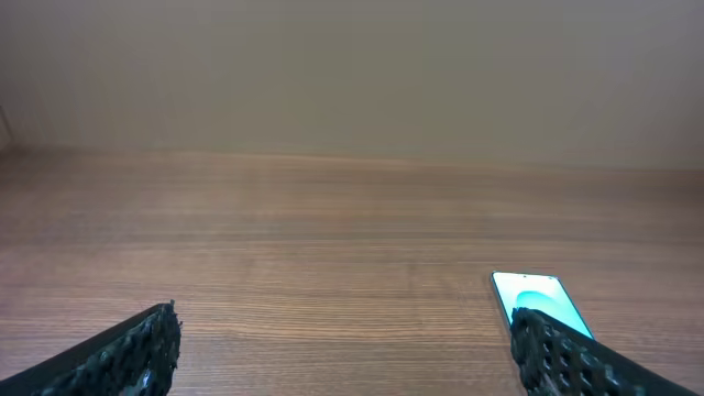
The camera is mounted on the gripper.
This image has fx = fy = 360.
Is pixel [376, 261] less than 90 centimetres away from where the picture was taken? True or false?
True.
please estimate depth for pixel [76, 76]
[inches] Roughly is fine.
It's about 21 inches away.
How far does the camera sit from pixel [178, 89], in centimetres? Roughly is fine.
Estimated at 55 centimetres.
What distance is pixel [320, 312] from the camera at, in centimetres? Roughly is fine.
Roughly 32 centimetres from the viewpoint.
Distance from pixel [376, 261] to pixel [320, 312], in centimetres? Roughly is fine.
Around 9 centimetres.
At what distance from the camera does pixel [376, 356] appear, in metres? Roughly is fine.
Close to 0.29 metres.
